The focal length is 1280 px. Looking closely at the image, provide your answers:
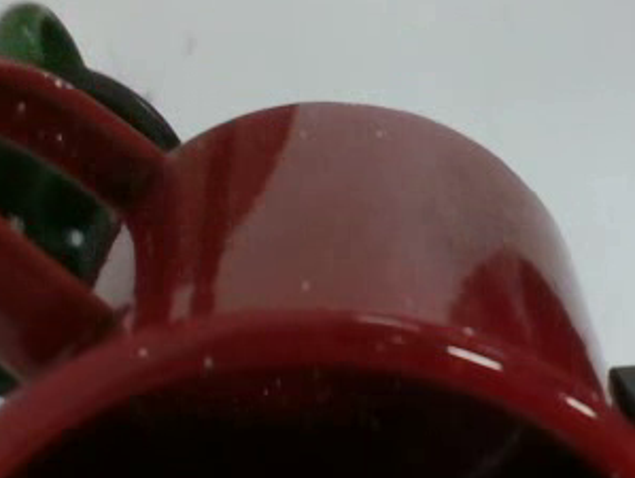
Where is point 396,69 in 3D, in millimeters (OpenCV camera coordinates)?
(26, -55, 420)

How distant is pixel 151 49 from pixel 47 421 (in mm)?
312

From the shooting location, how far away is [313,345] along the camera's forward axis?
125 mm

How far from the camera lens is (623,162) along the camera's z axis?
1.346 feet

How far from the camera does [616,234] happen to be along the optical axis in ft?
1.342

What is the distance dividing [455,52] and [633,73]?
0.058 meters

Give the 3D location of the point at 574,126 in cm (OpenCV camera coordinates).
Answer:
(8.3, -3.7, 41.3)

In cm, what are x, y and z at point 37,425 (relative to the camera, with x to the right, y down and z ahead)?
(-2.8, 1.9, 12.9)

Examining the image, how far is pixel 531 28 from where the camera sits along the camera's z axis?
41.6cm

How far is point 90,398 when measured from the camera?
12.8 centimetres

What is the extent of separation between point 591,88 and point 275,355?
30.8 cm

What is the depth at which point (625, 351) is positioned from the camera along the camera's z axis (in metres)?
0.406

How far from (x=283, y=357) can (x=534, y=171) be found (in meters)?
0.299

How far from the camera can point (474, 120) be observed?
416mm

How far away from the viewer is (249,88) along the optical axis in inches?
16.73

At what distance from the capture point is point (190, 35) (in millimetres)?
428

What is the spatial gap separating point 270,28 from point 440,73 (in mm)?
58
